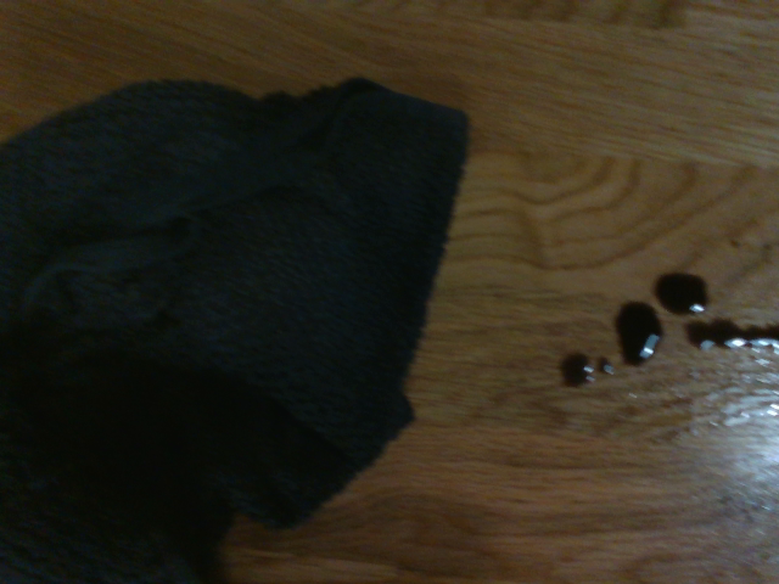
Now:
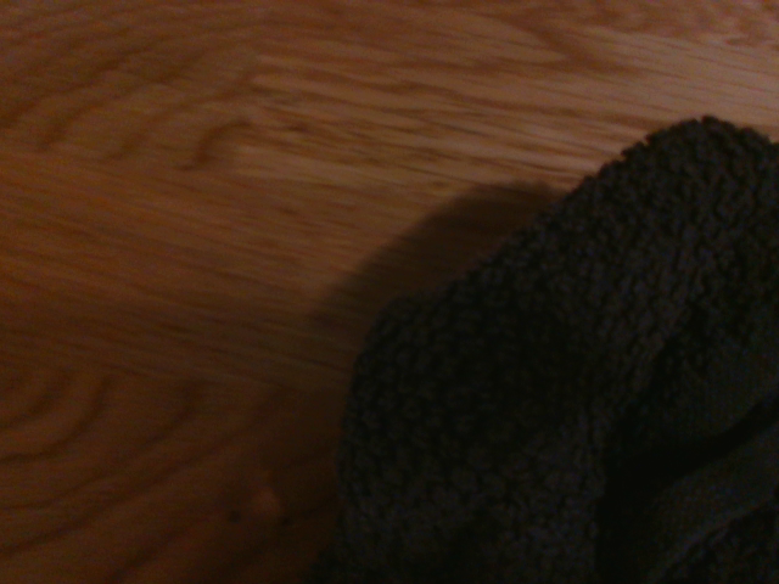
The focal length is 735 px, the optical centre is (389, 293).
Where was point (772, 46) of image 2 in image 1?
out of view
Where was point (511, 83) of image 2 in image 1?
out of view
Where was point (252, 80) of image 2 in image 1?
out of view
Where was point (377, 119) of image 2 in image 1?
out of view
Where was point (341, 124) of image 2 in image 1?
out of view
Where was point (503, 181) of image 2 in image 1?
out of view
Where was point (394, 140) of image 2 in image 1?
out of view
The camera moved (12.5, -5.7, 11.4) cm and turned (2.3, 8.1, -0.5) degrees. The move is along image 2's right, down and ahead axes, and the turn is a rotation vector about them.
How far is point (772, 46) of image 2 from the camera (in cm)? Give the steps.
In image 1: out of view, so can't triangulate
Depth by eye ≈ 19.4 cm
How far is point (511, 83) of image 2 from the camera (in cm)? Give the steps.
In image 1: out of view, so can't triangulate
Depth by eye ≈ 18.7 cm
